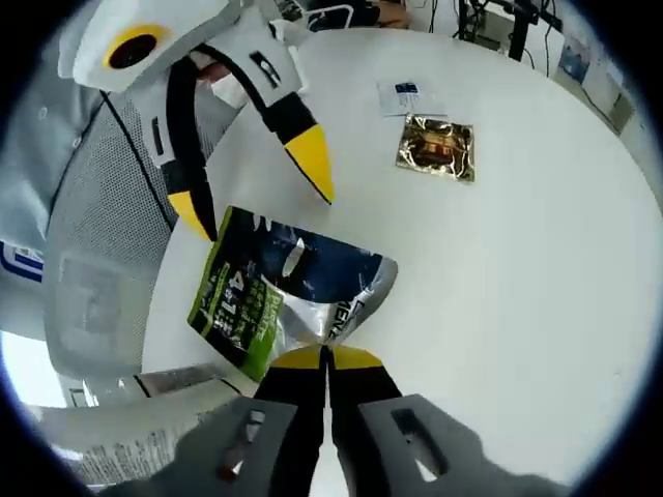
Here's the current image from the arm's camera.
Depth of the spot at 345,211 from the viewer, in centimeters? 15.6
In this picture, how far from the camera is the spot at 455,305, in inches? 4.7
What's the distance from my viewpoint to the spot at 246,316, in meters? 0.144
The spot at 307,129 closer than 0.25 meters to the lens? yes
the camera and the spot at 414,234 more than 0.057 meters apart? yes
